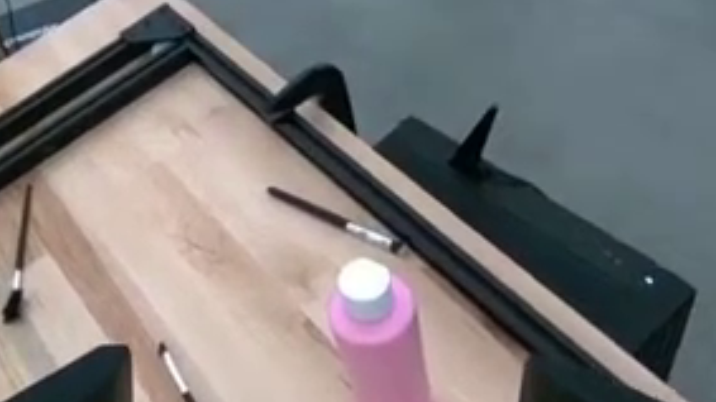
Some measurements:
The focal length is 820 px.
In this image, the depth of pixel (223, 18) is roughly 2308 millimeters.
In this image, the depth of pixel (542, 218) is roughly 1091 millimeters.
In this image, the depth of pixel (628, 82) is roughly 1945 millimeters.
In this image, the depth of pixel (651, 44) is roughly 2008 millimeters.
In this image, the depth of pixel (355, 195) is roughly 683 millimeters.
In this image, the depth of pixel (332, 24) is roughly 2230 millimeters.
